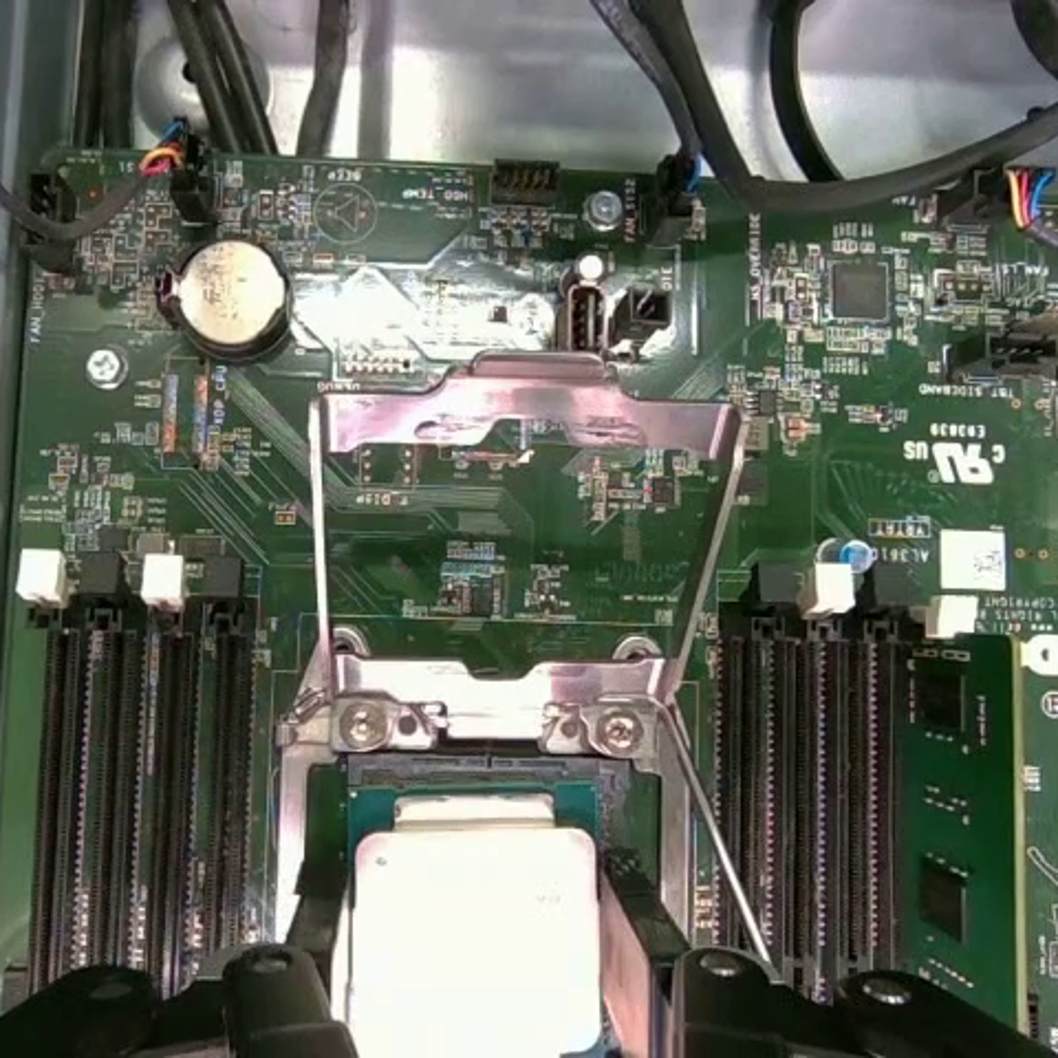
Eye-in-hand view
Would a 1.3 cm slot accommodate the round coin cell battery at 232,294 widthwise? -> No
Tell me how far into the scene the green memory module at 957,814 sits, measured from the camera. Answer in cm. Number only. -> 14.5
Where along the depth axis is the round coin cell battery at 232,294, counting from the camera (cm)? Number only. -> 16.3
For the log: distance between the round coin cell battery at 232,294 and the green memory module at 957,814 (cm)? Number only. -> 15.6
